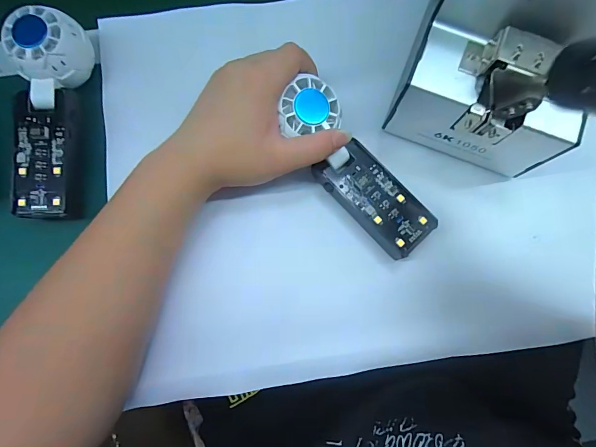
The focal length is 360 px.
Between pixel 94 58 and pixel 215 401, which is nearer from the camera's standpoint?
pixel 94 58

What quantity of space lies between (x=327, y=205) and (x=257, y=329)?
0.12 m

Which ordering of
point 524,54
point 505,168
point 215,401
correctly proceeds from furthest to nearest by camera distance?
point 215,401
point 505,168
point 524,54

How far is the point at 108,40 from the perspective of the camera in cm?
35.1

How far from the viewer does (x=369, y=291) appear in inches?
12.88

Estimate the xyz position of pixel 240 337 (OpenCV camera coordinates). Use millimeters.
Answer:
(-50, 98, 309)

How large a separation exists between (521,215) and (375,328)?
0.17 m

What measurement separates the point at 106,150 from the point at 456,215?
32.7cm

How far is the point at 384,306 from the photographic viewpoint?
1.074 feet

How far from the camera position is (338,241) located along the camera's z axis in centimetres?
32.6

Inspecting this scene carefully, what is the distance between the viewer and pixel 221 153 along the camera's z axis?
0.27m

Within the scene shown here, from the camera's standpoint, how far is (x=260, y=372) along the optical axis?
30.8cm

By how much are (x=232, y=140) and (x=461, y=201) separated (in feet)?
0.70

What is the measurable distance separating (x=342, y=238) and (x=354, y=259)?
0.071ft

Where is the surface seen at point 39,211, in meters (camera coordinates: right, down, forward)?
(-0.211, -0.010, 0.294)

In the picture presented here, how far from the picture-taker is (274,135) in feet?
0.90

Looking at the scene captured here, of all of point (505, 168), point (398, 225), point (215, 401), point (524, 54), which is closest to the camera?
point (524, 54)

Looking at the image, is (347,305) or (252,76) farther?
(347,305)

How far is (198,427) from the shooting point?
0.46 metres

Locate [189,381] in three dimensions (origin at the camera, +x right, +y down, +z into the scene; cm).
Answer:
(-8.7, 12.7, 28.9)

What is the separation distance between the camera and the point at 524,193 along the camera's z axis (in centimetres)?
31.9

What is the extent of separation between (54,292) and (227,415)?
30.8 cm

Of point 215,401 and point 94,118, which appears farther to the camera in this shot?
point 215,401
